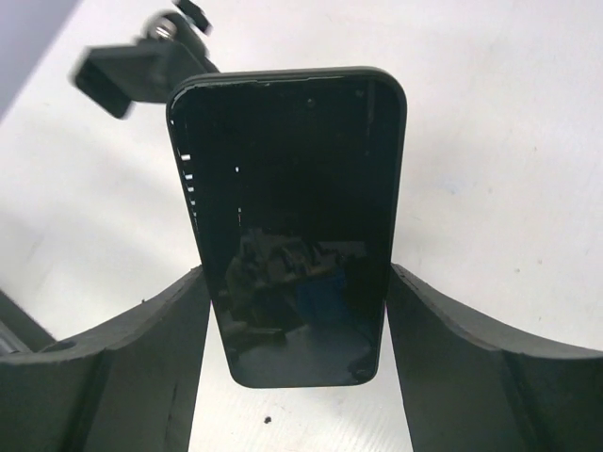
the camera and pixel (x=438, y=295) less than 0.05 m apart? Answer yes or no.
no
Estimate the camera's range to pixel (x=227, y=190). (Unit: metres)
around 0.120 m
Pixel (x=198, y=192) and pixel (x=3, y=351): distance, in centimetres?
around 42.4 cm
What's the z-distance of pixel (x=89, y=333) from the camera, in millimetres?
around 86 mm
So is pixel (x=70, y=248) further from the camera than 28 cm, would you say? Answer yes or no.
yes
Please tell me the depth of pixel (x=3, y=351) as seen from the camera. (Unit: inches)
around 15.5 in
